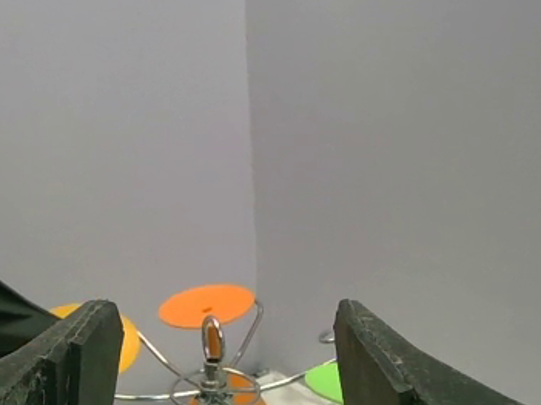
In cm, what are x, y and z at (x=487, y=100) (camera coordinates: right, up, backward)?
(24.0, 11.2, -68.3)

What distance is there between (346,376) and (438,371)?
0.118 ft

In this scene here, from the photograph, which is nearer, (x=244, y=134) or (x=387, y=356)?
(x=387, y=356)

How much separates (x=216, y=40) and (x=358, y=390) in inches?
34.19

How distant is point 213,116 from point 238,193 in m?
0.137

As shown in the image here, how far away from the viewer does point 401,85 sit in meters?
0.764

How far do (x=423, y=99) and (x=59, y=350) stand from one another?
69.5 cm

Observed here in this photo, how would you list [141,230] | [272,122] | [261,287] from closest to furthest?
[141,230], [272,122], [261,287]

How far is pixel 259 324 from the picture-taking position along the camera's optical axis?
3.545 feet

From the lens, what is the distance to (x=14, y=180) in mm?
750

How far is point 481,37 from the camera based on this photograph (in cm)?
67.5

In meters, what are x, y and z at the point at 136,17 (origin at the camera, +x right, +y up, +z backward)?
(-0.184, 0.252, -0.832)

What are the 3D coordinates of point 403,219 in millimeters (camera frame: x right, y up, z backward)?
(174, -23, -805)

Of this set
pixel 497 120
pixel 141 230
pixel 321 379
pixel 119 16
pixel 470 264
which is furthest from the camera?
pixel 141 230

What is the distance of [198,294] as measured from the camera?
483 mm

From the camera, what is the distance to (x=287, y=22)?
2.925ft

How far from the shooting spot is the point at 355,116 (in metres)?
0.829

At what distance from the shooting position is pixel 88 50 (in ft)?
2.598

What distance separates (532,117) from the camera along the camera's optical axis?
0.650 meters

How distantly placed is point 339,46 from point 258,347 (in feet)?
1.824

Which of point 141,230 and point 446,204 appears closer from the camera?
point 446,204

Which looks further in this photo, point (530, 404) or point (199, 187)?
point (199, 187)

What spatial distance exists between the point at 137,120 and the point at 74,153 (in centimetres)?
10.5
